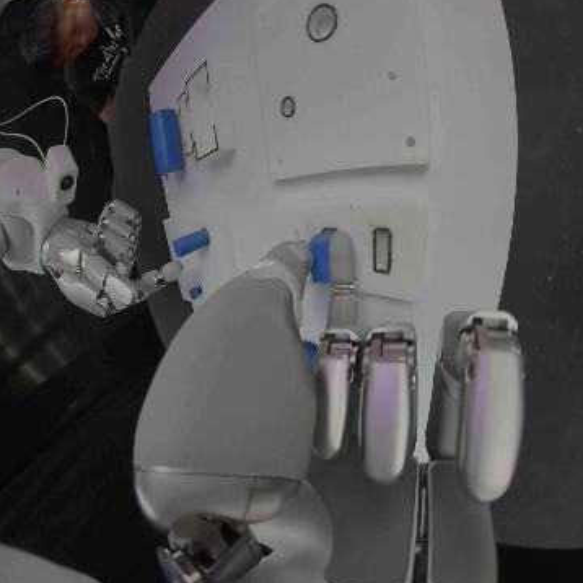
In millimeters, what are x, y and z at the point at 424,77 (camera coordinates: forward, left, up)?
(82, -67, 90)

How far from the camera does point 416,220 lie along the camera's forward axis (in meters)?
0.111

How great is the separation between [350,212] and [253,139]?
99 mm

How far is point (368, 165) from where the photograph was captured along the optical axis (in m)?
0.116

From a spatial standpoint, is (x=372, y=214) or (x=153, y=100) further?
(x=153, y=100)

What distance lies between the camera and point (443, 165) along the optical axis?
3.82 inches

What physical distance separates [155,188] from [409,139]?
1.230 feet

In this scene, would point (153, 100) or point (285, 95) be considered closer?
point (285, 95)

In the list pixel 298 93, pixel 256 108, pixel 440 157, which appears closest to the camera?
pixel 440 157

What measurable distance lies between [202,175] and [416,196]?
0.212 metres

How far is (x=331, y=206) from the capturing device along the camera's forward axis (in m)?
0.139

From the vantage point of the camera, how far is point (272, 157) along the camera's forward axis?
15.4cm

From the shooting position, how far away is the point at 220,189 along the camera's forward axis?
0.213 m

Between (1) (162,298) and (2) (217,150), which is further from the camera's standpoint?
(1) (162,298)

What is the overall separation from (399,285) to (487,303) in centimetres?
5.8

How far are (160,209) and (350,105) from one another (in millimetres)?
339

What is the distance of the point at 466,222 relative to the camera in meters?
0.099

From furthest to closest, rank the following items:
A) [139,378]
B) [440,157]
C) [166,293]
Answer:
[139,378]
[166,293]
[440,157]

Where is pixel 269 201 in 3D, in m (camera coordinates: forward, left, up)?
(0.180, 0.019, 0.060)

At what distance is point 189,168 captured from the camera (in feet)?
0.774

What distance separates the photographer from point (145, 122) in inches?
11.12

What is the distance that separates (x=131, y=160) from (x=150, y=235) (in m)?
0.142

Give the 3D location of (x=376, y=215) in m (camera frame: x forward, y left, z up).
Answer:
(0.124, -0.051, 0.037)
